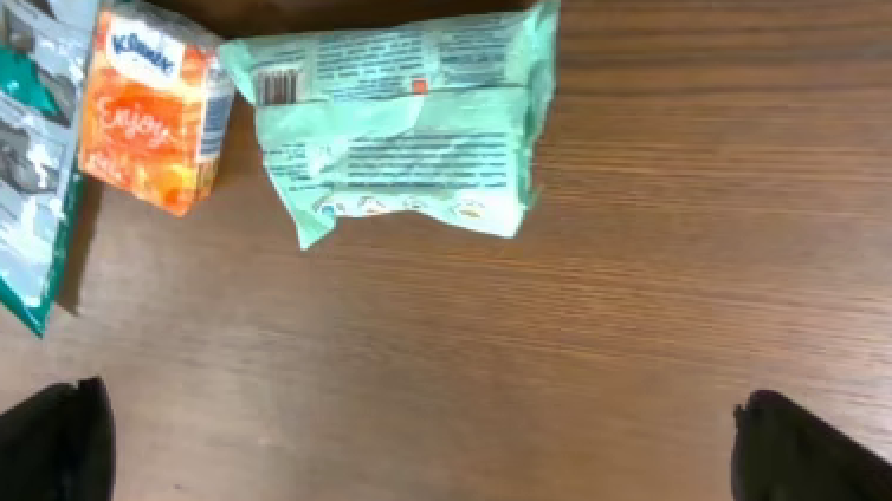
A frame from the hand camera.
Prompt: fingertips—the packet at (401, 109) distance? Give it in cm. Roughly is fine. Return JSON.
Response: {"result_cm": 16}

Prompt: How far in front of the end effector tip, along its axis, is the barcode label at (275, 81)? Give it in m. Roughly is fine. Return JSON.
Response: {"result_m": 0.18}

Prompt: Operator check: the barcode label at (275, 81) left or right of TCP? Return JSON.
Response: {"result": "left"}

